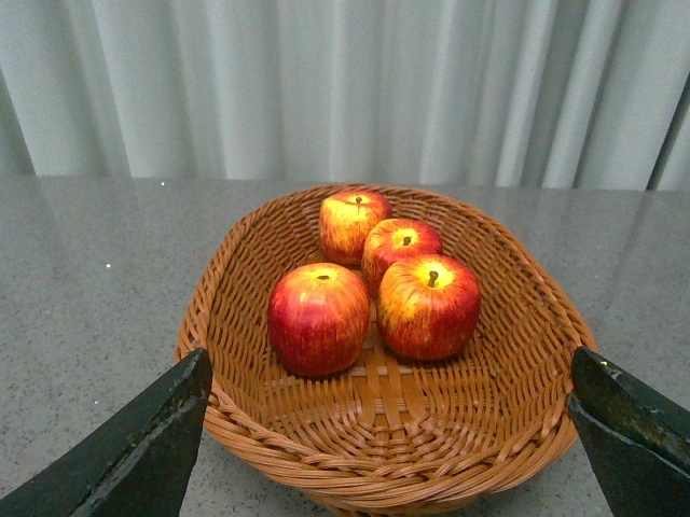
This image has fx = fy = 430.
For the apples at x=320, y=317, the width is 0.06 m.
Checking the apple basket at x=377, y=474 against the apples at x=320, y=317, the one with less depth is the apple basket.
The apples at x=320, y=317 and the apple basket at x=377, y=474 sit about 0.11 m from each other.
